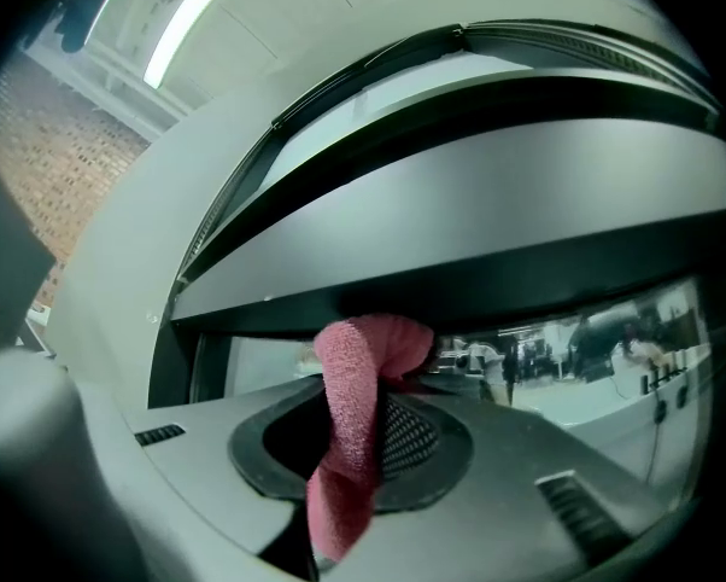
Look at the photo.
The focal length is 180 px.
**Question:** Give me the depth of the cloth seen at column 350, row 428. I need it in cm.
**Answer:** 8

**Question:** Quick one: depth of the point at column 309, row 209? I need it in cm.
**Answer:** 8

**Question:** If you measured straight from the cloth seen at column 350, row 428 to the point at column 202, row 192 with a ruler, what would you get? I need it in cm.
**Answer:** 65

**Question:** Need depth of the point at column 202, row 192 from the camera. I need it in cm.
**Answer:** 38

